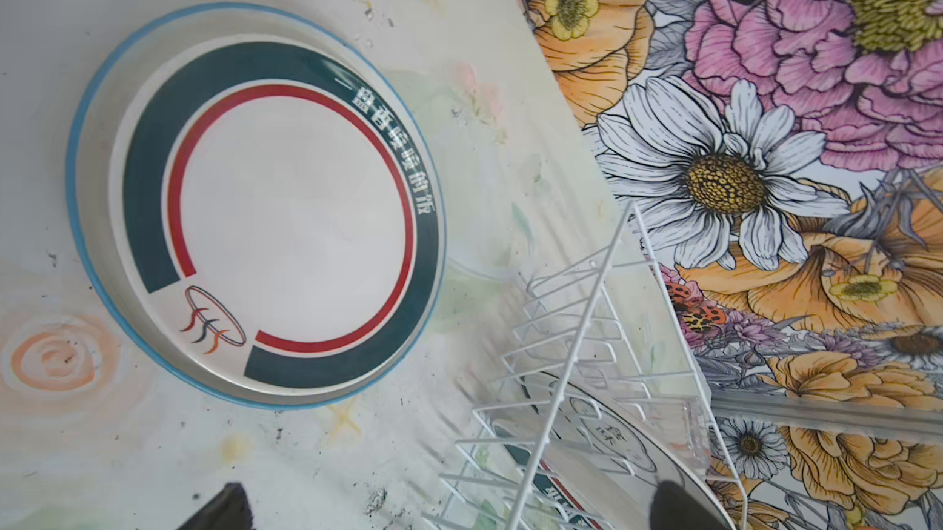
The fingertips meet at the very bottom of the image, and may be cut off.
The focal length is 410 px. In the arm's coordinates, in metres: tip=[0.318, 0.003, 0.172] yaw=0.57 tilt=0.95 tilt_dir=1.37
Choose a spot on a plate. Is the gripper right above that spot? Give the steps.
Plate: at (256, 203)
Going straight down, the gripper lands at: (221, 421)
Offset right in the image ≈ 0.006 m
Offset up in the image ≈ 0.108 m
Image right, in the arm's axes = (cos(yaw), sin(yaw)) = (cos(0.57), sin(0.57)) = (0.842, 0.540)
Image up, in the arm's axes = (-sin(yaw), cos(yaw)) = (-0.540, 0.842)
Move = offset right × image right + offset up × image up = 0.006 × (0.842, 0.540) + 0.108 × (-0.540, 0.842) = (-0.053, 0.094) m
New position = tip + move = (0.318, 0.003) + (-0.053, 0.094) = (0.265, 0.097) m
Distance to move = √((-0.053)² + 0.094²) = 0.108 m
Lined up (within 0.02 m)? 0.108 ≥ 0.02, so no
